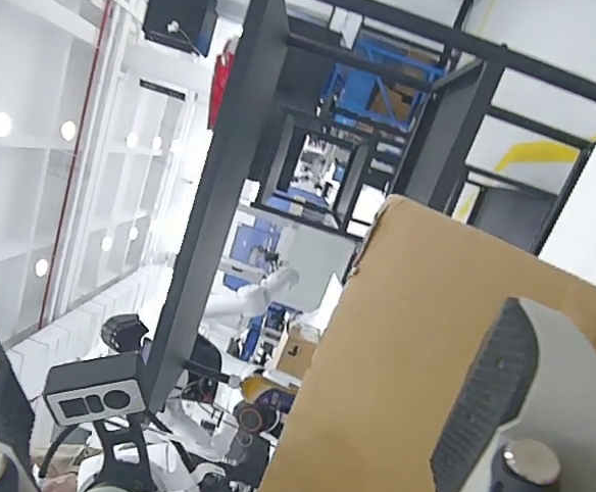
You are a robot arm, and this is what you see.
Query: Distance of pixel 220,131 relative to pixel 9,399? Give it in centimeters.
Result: ~66.8 centimeters
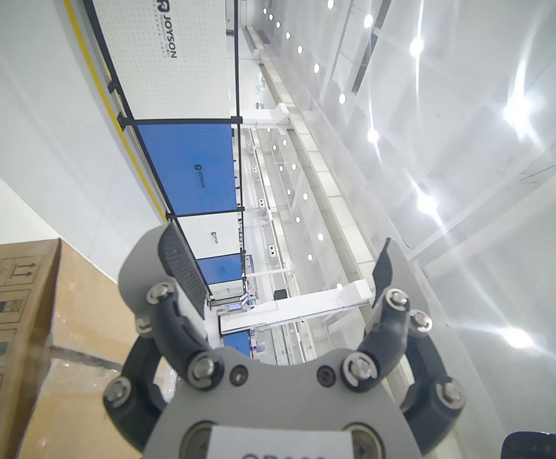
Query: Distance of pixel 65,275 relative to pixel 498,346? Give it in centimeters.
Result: ~534.2 centimeters
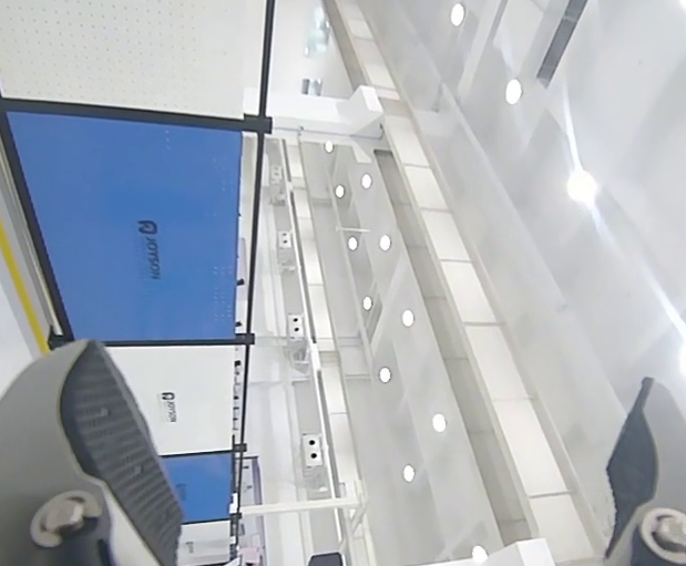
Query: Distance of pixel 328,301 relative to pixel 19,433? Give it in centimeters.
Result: ~844.5 centimeters
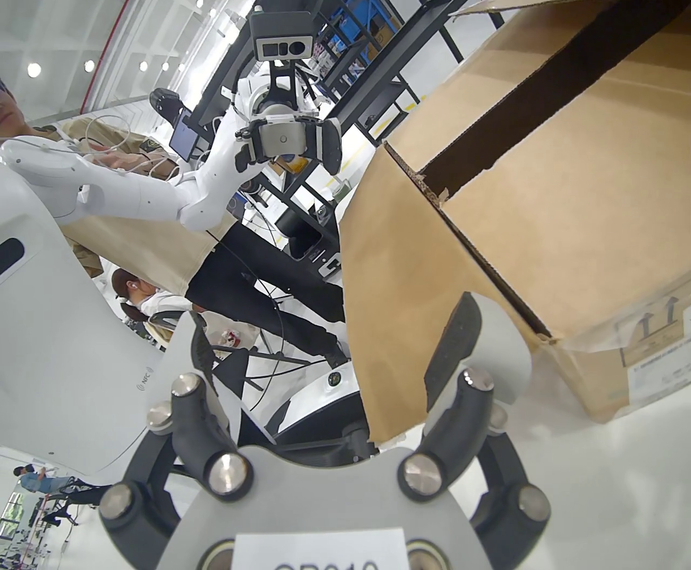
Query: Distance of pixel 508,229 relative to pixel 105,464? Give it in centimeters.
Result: ~52.5 centimeters
